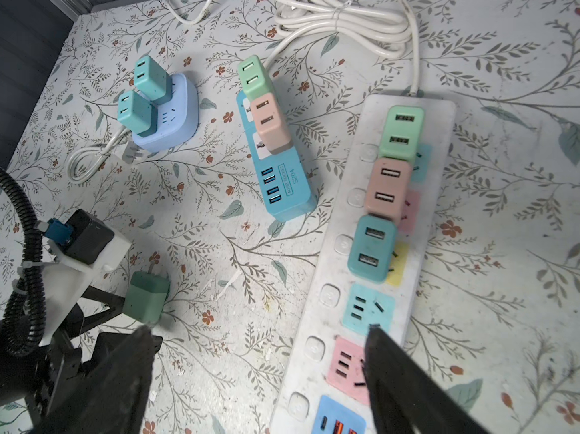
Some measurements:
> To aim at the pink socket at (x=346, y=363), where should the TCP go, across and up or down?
It needs 0.070 metres right and 0.123 metres down.
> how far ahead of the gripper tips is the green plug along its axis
The green plug is 0.161 metres ahead.
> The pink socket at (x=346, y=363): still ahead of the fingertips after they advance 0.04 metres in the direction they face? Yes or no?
yes
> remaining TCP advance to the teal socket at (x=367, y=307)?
About 0.090 metres.
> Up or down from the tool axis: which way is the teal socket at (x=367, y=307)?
You'd move down.
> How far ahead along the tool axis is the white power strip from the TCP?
That'd be 0.120 metres.
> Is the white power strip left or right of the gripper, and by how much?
0.058 metres right.
